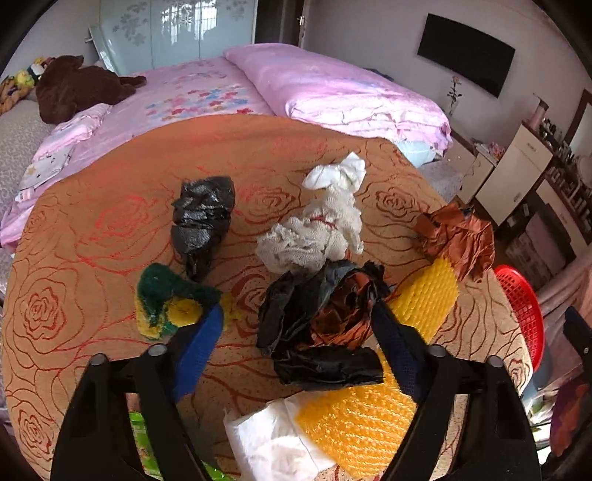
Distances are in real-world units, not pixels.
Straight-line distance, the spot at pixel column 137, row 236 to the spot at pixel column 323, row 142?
260 millimeters.
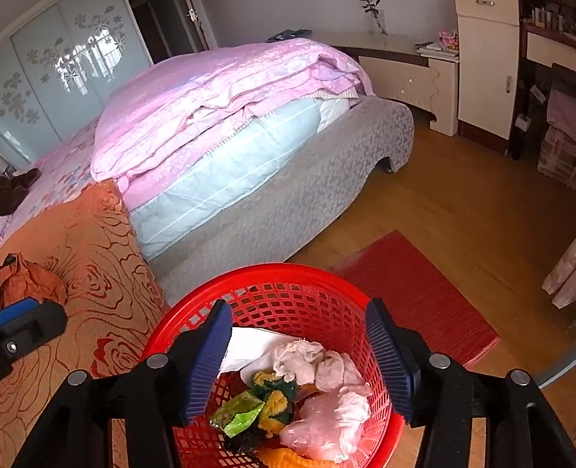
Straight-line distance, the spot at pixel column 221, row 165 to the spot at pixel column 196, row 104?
180 millimeters.
